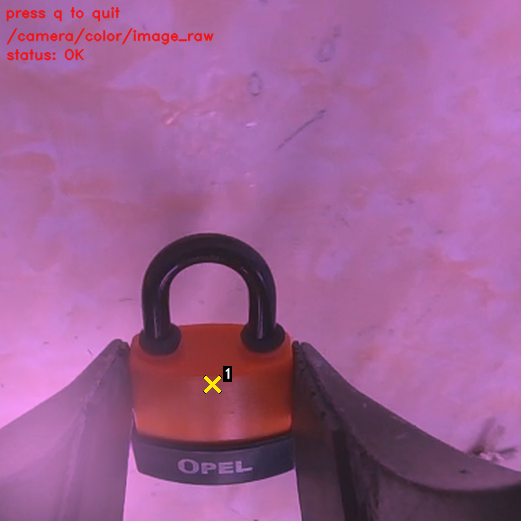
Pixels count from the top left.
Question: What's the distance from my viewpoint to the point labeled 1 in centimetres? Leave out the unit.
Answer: 12.8

